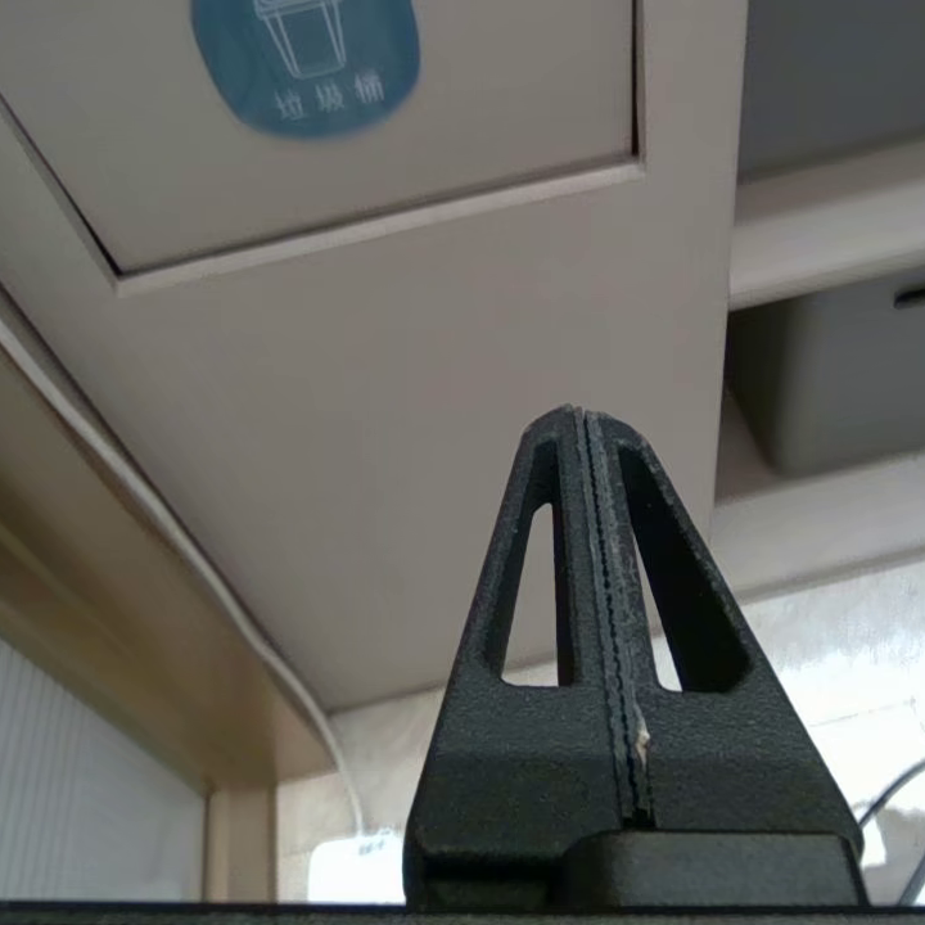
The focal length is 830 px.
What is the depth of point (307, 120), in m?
0.41
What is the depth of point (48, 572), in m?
0.55
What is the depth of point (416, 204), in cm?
46.7
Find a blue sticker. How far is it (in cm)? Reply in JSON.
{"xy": [311, 59], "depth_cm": 38.6}
